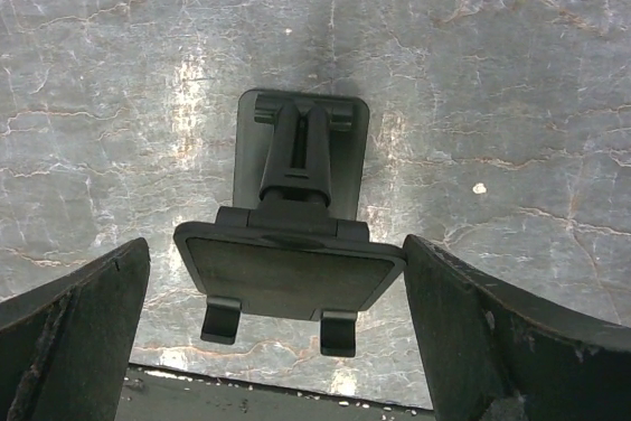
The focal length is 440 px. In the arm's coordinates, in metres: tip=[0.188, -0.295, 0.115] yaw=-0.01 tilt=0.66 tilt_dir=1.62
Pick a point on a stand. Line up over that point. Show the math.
Stand: pixel (293, 228)
Where the gripper would land: (274, 251)
Offset right in the image: about 0.007 m
Offset up in the image: about 0.012 m
Image right, in the arm's axes = (cos(yaw), sin(yaw)) = (cos(-0.01), sin(-0.01)) = (1.000, -0.010)
Image up, in the arm's axes = (-sin(yaw), cos(yaw)) = (0.010, 1.000)
Move = offset right * image right + offset up * image up = 0.007 * (1.000, -0.010) + 0.012 * (0.010, 1.000) = (0.007, 0.012) m
New position = tip + move = (0.188, -0.295) + (0.007, 0.012) = (0.195, -0.283) m
Distance to move = sqrt(0.007^2 + 0.012^2) = 0.014 m
Lined up before the move (within 0.02 m)? 0.014 < 0.02, so yes
